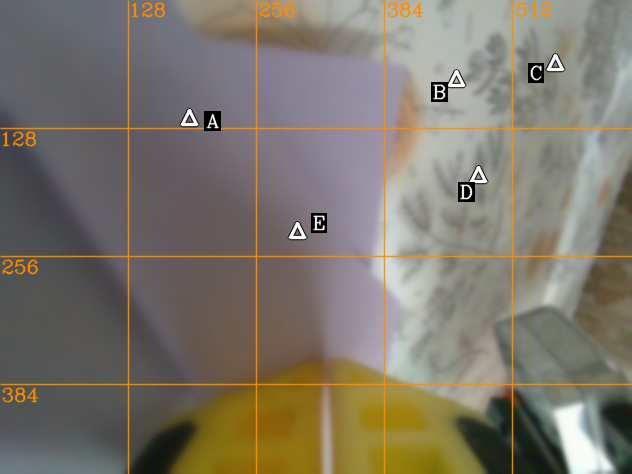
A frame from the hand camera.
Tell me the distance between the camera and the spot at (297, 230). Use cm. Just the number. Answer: 8
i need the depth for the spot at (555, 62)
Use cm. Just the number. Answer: 18
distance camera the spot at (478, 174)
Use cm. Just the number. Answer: 15
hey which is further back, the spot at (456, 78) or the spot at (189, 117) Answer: spot at (456, 78)
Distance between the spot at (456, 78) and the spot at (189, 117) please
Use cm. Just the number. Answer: 9
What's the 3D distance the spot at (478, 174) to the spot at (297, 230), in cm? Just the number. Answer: 10
